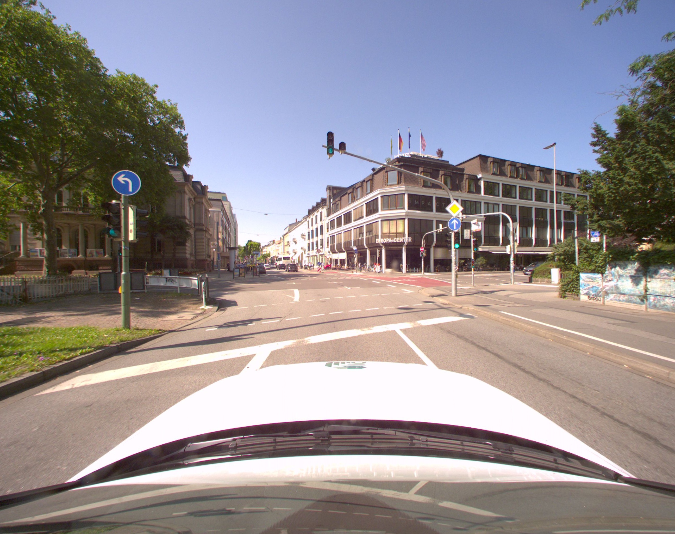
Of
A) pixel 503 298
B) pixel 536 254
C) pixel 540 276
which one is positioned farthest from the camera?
pixel 536 254

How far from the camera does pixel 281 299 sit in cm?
1138

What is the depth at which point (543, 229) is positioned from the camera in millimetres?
43875

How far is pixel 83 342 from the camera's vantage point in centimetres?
485

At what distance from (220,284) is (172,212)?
70.5 ft

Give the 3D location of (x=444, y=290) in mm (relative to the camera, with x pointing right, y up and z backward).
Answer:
(5828, -1391, -14420)

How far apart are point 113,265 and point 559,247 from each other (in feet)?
139

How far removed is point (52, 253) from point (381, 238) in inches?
1287

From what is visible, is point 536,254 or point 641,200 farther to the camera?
point 536,254

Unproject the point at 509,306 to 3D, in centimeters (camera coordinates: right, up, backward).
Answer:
(570, -137, -860)

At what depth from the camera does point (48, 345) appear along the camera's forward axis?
14.9ft

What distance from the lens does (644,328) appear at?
5294mm

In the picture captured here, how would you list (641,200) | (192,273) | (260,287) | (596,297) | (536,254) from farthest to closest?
(536,254)
(192,273)
(260,287)
(596,297)
(641,200)

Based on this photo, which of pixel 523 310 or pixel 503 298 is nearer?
pixel 523 310

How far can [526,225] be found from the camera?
4378 centimetres

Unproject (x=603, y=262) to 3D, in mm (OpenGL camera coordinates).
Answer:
(8853, 87, -8565)

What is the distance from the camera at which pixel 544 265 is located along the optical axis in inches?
753

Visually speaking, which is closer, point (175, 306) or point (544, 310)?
point (544, 310)

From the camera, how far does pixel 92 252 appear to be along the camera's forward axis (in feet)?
88.2

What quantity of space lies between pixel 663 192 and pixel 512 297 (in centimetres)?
544

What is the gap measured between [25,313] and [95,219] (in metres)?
26.3

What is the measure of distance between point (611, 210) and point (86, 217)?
1566 inches

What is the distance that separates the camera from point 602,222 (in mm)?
8447
